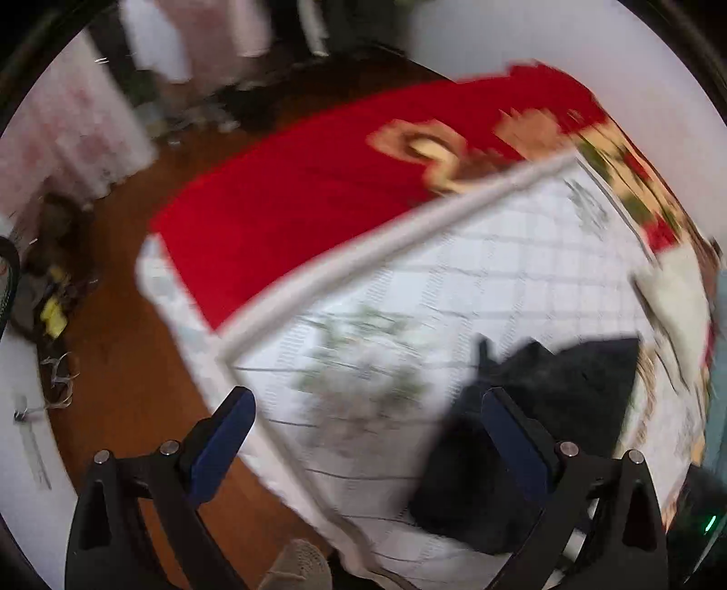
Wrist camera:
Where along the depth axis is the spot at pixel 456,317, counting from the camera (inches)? 11.6in
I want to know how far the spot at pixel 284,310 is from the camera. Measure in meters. 0.283m
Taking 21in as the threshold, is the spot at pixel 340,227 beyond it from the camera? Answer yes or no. no
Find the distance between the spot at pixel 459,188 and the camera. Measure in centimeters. 35.0cm
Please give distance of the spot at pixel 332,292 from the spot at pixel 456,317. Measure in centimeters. 13.9cm
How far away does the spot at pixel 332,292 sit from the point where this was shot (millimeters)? 294mm
